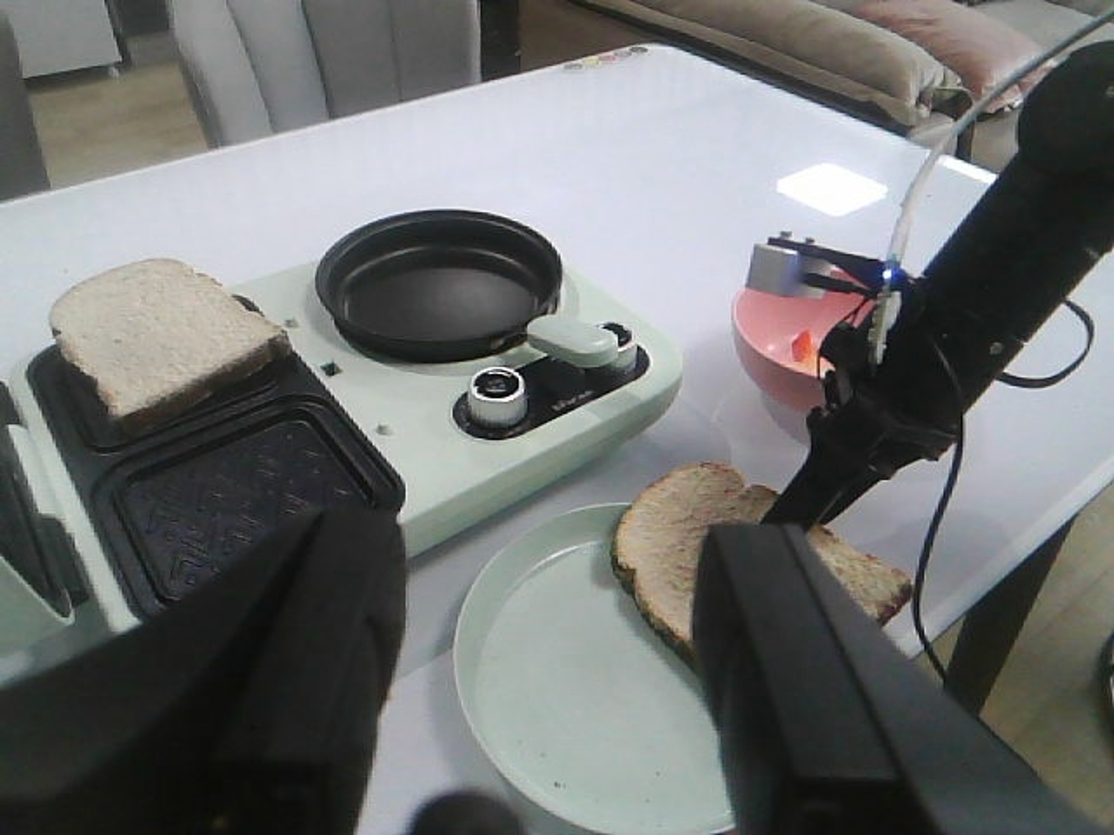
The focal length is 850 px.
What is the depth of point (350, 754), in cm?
8.4
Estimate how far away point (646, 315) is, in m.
0.69
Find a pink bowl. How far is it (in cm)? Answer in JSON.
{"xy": [768, 320], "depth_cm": 63.0}
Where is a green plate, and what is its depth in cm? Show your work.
Location: (585, 712)
Opposite edges: (479, 740), (676, 658)
Span in pixels = √((676 − 479)² + (740 − 658)²) = 213 px
True span ≈ 10.9 cm
Distance = focal length × true span / span in pixels = 850 × 10.9 / 213 = 43.5 cm
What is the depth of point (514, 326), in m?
0.54
